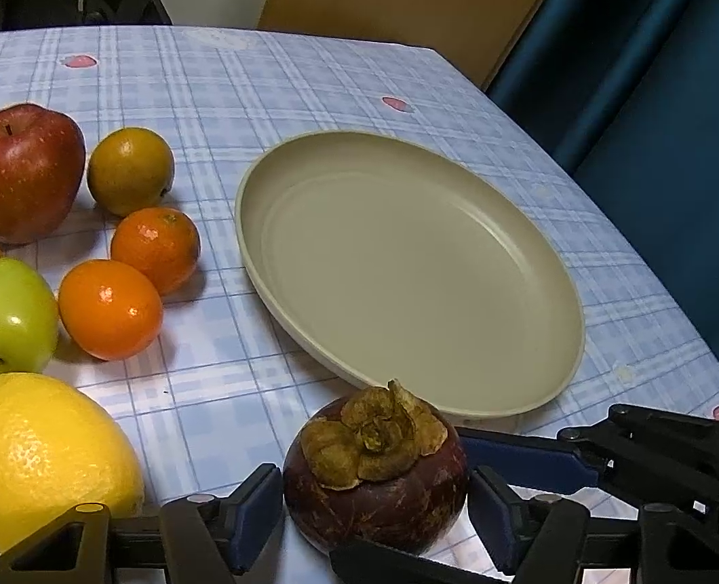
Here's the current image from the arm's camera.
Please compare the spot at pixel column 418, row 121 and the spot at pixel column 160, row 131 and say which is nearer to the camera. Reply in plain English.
Out of the spot at pixel column 418, row 121 and the spot at pixel column 160, row 131, closest to the camera is the spot at pixel column 160, row 131.
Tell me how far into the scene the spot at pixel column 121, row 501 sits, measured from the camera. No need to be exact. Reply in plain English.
The distance from the camera to the spot at pixel column 121, row 501 is 11 centimetres.
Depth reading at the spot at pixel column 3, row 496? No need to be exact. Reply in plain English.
From the lens, the spot at pixel column 3, row 496 is about 9 centimetres away.
